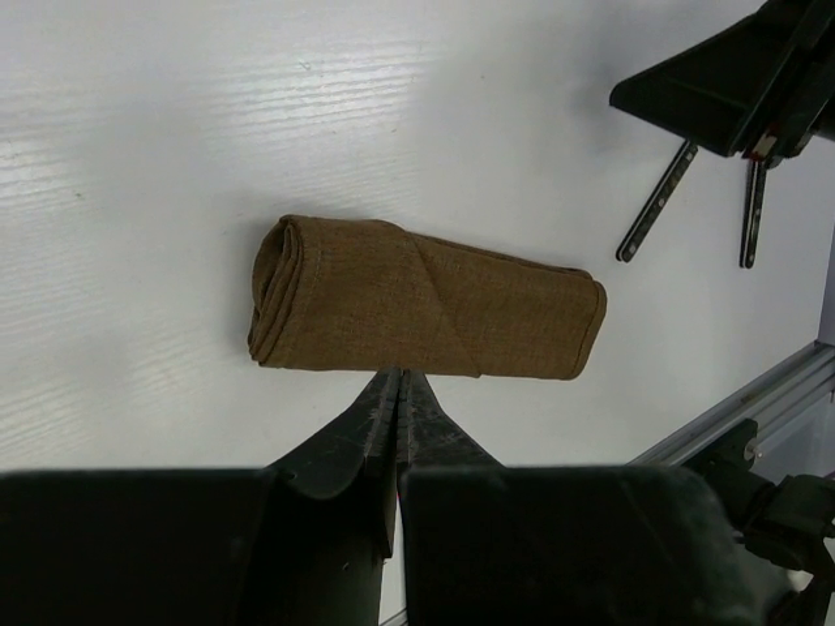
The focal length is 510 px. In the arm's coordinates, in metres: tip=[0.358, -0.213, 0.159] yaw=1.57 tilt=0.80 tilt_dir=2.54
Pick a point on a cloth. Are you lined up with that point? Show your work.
Cloth: pixel (355, 294)
Where the gripper would land if it went straight down: (291, 305)
Offset right in the picture ≈ 0.037 m
Offset up in the picture ≈ -0.001 m
Picture right, in the arm's axes = (cos(yaw), sin(yaw)) = (cos(1.57), sin(1.57)) = (0.001, 1.000)
Picture up, in the arm's axes = (-sin(yaw), cos(yaw)) = (-1.000, 0.001)
Move = offset right × picture right + offset up × picture up = 0.037 × (0.001, 1.000) + (-0.001) × (-1.000, 0.001) = (0.001, 0.037) m
Target = tip + move = (0.358, -0.213) + (0.001, 0.037) = (0.359, -0.176) m
Length of the move = √(0.001² + 0.037²) = 0.037 m
Lined up (within 0.02 m)? 0.037 ≥ 0.02, so no
